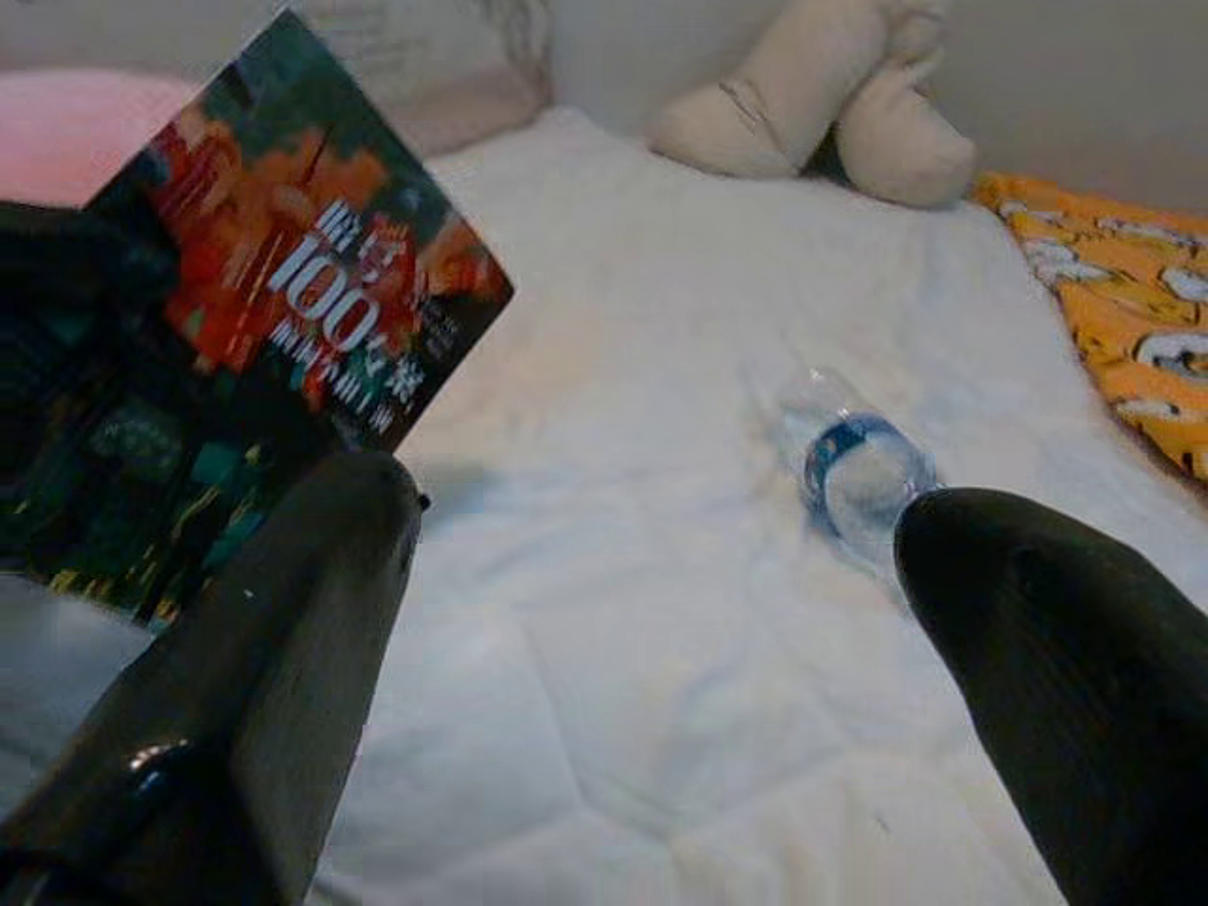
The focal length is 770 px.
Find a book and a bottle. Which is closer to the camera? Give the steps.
Book: pixel (333, 293), depth ≈ 29.6 cm
Bottle: pixel (857, 470), depth ≈ 41.1 cm
Depths: 29.6 < 41.1
Closer to the camera: book
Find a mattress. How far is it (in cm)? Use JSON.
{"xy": [648, 699], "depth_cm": 33.2}
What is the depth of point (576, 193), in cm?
93.7
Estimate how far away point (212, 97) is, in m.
0.251
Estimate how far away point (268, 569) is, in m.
0.071
